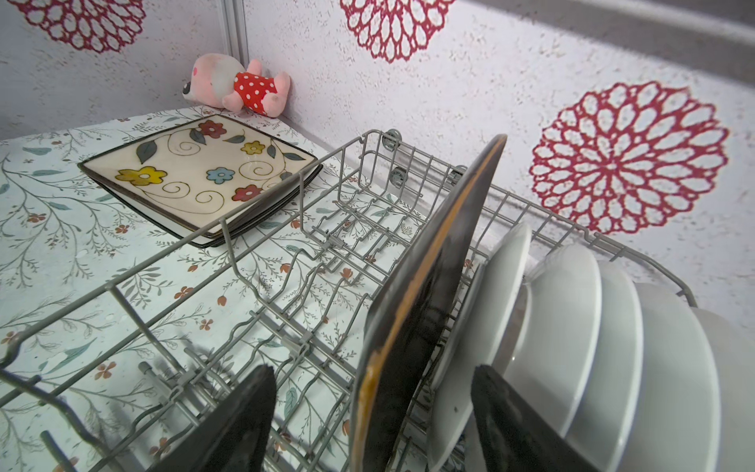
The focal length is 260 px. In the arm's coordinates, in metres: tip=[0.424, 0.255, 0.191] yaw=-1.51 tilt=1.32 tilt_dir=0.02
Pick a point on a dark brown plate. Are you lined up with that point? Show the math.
Dark brown plate: at (423, 272)
Going straight down, the gripper lands: below the image
Gap right in the image ≈ 0.011 m
Gap up in the image ≈ 0.019 m
Image right, in the arm's axes = (cos(yaw), sin(yaw)) = (cos(-1.51), sin(-1.51)) = (0.061, -0.998)
Image up, in the arm's axes = (-sin(yaw), cos(yaw)) = (0.998, 0.061)
Move = gap right × image right + gap up × image up = 0.011 × (0.061, -0.998) + 0.019 × (0.998, 0.061) = (0.020, -0.010) m
Goal = tip + move = (0.424, 0.255) + (0.020, -0.010) = (0.444, 0.245) m
Length of the move = √(0.020² + (-0.010)²) = 0.022 m
Lined up (within 0.02 m)? 0.022 ≥ 0.02, so no
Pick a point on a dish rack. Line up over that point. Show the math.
Dish rack: at (391, 182)
Going straight down, the gripper lands: below the image
Gap right in the image ≈ 0.059 m
Gap up in the image ≈ 0.359 m
Image right, in the arm's axes = (cos(yaw), sin(yaw)) = (cos(-1.51), sin(-1.51)) = (0.061, -0.998)
Image up, in the arm's axes = (-sin(yaw), cos(yaw)) = (0.998, 0.061)
Move = gap right × image right + gap up × image up = 0.059 × (0.061, -0.998) + 0.359 × (0.998, 0.061) = (0.362, -0.037) m
Goal = tip + move = (0.424, 0.255) + (0.362, -0.037) = (0.786, 0.218) m
Length of the move = √(0.362² + (-0.037)²) = 0.364 m
Lined up before moving (within 0.02 m)? 0.364 ≥ 0.02, so no
